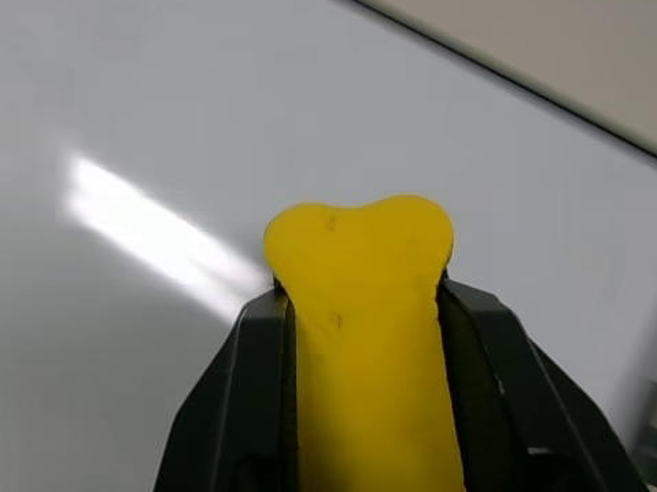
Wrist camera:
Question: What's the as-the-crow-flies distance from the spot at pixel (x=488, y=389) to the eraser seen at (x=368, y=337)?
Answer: roughly 2.4 cm

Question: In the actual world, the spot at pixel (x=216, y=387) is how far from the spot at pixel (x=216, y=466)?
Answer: About 1.3 cm.

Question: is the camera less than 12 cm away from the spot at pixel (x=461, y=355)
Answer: yes

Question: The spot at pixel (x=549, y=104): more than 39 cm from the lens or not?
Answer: no

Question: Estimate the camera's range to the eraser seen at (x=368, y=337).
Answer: About 8.9 cm.

